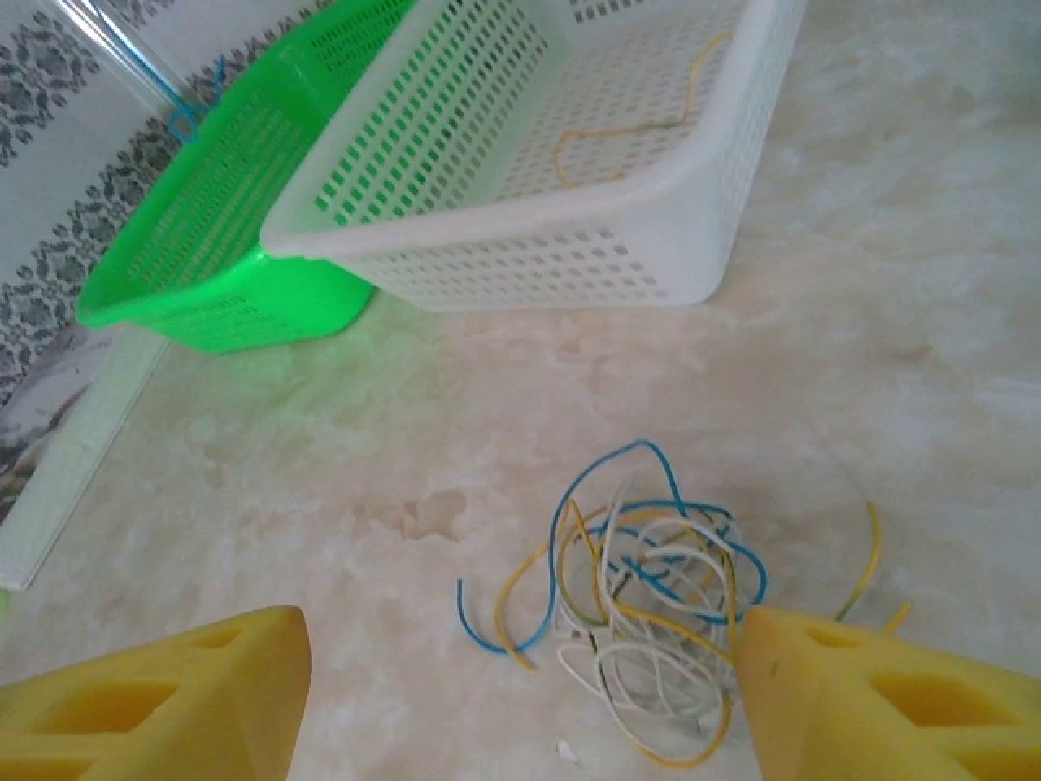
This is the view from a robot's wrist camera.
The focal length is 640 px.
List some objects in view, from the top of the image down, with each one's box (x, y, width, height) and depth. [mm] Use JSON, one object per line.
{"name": "white plastic basket", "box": [262, 0, 543, 311], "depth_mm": 455}
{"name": "green plastic basket", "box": [76, 0, 337, 351], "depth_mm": 560}
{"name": "blue wire", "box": [89, 0, 135, 143], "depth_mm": 775}
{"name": "yellow wire", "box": [556, 508, 114, 118], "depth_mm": 256}

